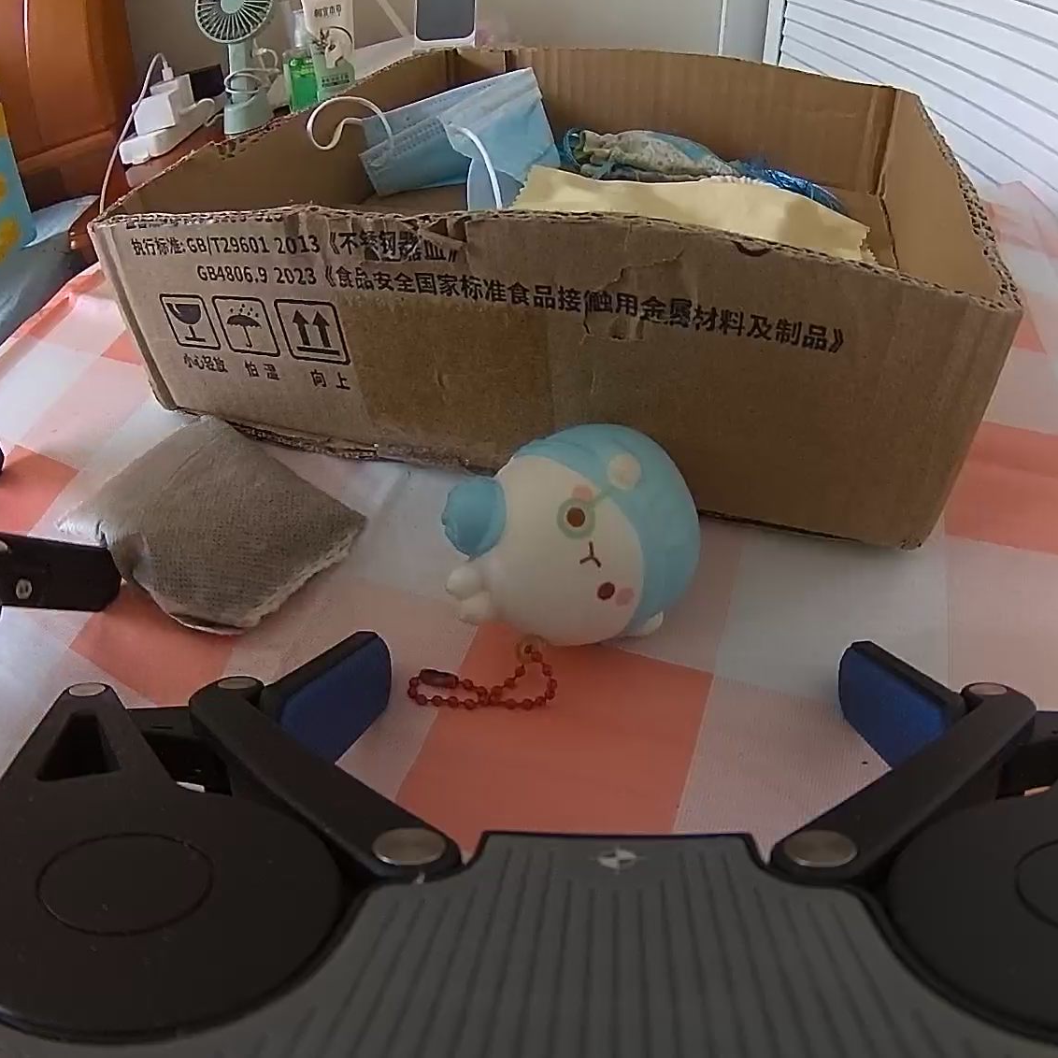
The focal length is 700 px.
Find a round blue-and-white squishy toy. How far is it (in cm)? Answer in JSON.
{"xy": [580, 541], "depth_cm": 12.8}
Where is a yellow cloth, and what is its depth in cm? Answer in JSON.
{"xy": [725, 203], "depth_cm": 25.8}
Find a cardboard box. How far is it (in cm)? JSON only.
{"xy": [819, 393], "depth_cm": 14.4}
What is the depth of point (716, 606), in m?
0.163
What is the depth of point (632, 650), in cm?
15.5
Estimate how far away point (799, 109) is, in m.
0.315
